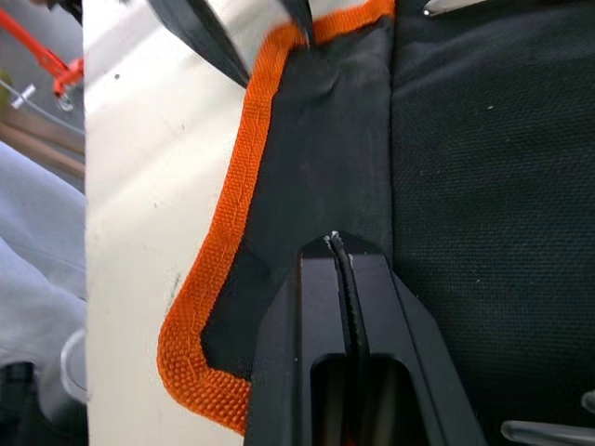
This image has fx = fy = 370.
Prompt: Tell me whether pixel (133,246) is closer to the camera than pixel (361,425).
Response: No

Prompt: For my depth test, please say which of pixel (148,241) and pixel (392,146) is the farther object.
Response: Pixel (148,241)

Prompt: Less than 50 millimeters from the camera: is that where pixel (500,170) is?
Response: No

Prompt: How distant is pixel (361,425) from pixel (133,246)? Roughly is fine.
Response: 109 millimeters

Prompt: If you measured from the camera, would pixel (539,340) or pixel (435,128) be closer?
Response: Pixel (539,340)

